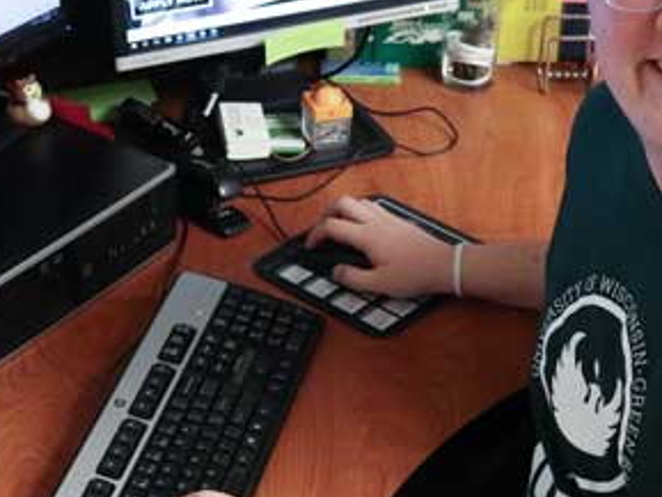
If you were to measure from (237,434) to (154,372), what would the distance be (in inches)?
4.3

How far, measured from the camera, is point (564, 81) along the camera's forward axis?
1964mm

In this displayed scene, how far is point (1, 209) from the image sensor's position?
1.53 m

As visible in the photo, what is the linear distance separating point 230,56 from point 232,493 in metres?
0.73

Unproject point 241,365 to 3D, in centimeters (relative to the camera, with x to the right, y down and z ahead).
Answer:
(-8, 11, 144)

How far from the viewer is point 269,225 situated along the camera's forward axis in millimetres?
1693

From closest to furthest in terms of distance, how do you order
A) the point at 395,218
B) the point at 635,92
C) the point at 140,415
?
1. the point at 635,92
2. the point at 140,415
3. the point at 395,218

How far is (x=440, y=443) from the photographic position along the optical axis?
1.40m

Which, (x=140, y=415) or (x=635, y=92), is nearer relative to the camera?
(x=635, y=92)

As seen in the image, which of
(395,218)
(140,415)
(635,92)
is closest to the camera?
(635,92)

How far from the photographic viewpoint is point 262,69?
1.91m

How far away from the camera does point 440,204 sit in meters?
1.72

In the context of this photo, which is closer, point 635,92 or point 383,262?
point 635,92

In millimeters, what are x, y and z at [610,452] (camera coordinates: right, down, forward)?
(236, 173, 1261)

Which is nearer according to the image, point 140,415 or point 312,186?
point 140,415

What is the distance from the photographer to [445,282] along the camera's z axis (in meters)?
1.56

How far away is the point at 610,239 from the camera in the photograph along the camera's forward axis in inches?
50.3

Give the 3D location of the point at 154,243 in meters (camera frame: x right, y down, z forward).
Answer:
(-0.19, -0.01, 1.63)

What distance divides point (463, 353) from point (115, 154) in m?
0.43

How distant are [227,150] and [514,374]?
19.2 inches

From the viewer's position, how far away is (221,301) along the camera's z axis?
1510mm

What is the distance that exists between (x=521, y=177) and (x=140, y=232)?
47 cm

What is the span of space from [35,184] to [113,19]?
0.25 m
